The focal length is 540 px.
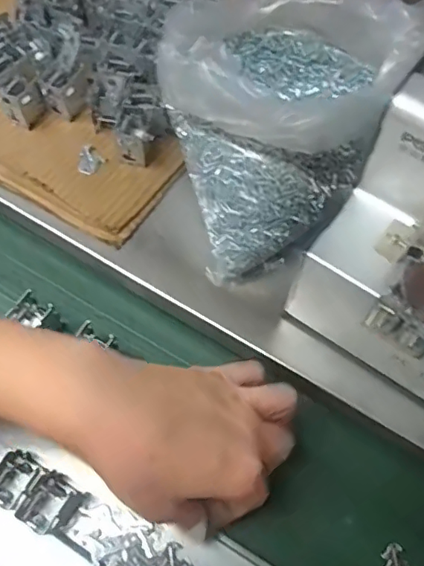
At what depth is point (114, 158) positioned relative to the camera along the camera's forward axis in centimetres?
41.1

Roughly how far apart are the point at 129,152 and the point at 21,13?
0.150 meters

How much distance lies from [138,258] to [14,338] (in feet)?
0.489

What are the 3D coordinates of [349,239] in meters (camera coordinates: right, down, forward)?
(0.075, -0.022, 0.295)

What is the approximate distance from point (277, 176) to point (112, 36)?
0.191m

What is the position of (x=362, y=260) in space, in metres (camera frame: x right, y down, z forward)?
(0.081, -0.011, 0.290)

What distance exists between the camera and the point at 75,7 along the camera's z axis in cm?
45.4

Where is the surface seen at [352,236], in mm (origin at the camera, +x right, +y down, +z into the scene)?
(77, -25, 296)

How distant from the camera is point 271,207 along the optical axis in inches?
13.80

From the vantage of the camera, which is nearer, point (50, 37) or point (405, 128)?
point (405, 128)

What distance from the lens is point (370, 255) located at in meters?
0.291

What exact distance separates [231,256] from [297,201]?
56 millimetres

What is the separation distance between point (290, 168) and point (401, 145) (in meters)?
0.084

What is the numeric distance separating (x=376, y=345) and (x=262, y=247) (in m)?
0.100

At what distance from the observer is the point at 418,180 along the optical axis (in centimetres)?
28.3

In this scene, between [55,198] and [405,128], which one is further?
[55,198]

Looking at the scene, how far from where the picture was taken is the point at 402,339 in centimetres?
29.2

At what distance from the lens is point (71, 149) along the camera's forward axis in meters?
0.415

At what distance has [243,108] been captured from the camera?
0.314 m

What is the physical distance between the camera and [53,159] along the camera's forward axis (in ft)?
1.351
